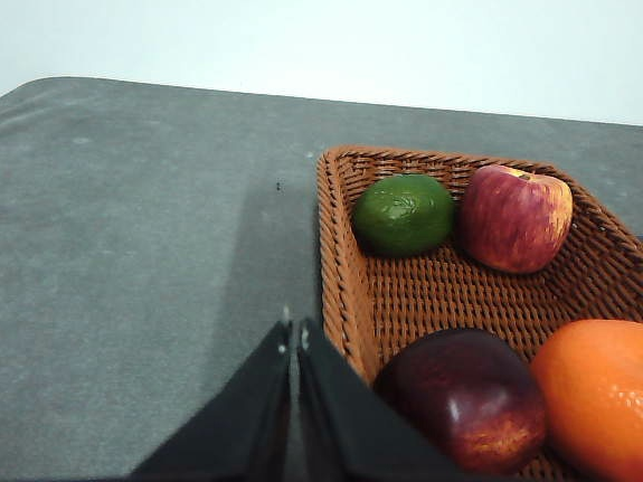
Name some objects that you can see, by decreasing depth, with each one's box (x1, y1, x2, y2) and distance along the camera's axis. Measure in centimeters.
- red yellow apple: [457, 164, 573, 274]; 32.8 cm
- brown wicker basket: [318, 145, 643, 384]; 31.9 cm
- orange fruit: [531, 320, 643, 482]; 21.1 cm
- red yellow apple: [373, 329, 546, 474]; 19.2 cm

